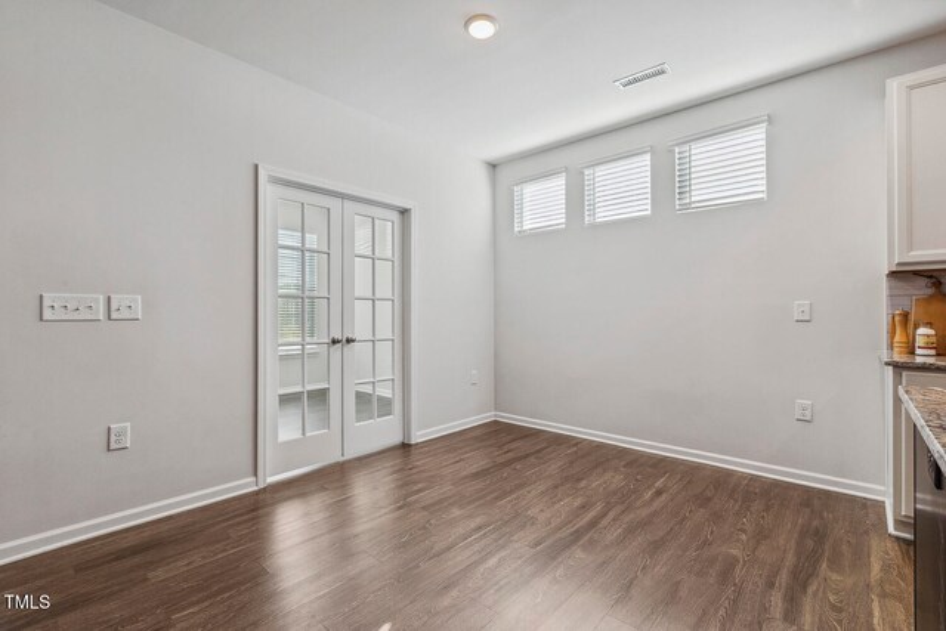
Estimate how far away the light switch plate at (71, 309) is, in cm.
223.4
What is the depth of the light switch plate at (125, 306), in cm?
239.6
